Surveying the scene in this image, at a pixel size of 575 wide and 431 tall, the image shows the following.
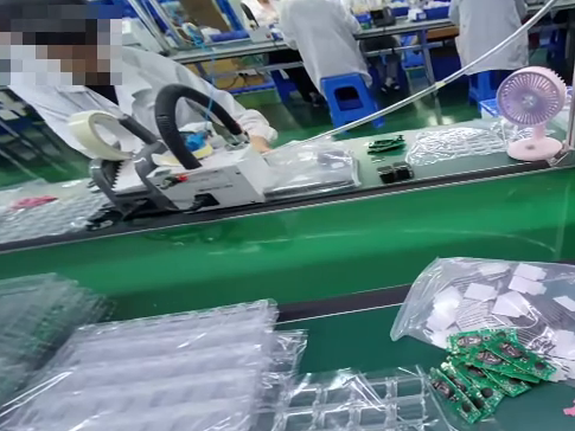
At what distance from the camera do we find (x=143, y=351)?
1.542 feet

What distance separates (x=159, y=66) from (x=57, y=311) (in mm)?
1028

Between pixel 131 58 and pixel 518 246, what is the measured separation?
120.3cm

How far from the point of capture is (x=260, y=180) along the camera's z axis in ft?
2.899

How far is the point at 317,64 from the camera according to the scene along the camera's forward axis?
3321mm

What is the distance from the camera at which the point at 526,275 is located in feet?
1.288

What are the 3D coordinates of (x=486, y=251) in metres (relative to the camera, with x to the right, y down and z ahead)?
(0.441, 0.095, 0.811)

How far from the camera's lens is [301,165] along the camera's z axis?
961 millimetres

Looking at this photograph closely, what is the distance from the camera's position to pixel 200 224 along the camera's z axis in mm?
879

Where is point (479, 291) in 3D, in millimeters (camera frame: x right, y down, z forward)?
(200, 107, 378)

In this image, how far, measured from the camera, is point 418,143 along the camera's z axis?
92.3cm

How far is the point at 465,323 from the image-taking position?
0.351 meters

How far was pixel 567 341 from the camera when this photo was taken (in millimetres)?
290

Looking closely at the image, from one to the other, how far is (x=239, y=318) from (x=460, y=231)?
0.561 metres

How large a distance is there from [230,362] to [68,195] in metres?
0.991

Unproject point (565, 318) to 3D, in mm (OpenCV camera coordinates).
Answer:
(267, 133, 302)
